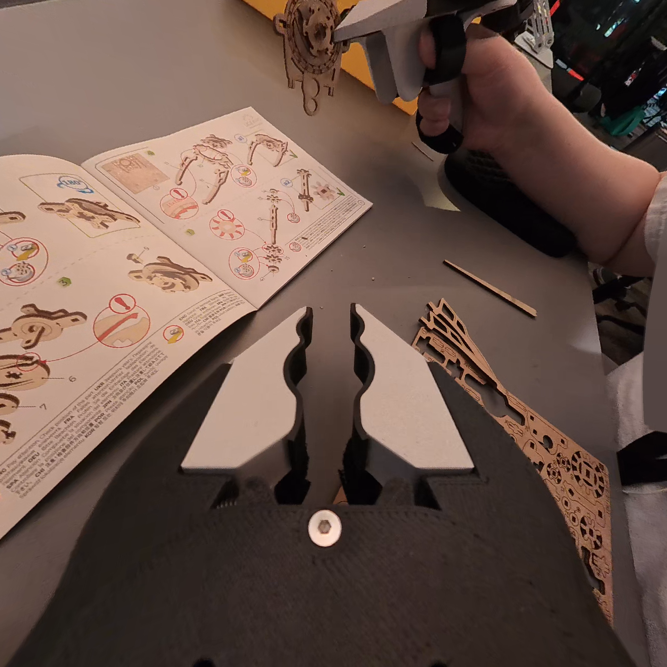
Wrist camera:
- How far would I have to move to get from pixel (193, 168) to pixel (377, 384) in a straight line?
(1) 9.8 centimeters
(2) 4.5 centimeters
(3) 45.7 centimeters
(4) 21.2 centimeters
- (4)
- ok so pixel (473, 207) and pixel (587, 522), which one is further away from the camera in this shot
(1) pixel (587, 522)
(2) pixel (473, 207)
- (2)
- Need depth of pixel (193, 168) from the camera.
(1) 33.2 centimeters
(2) 20.2 centimeters
(3) 12.3 centimeters
(4) 54.6 centimeters
- (2)
- closer one? pixel (627, 200) / pixel (377, 384)
(1) pixel (377, 384)
(2) pixel (627, 200)
- (1)
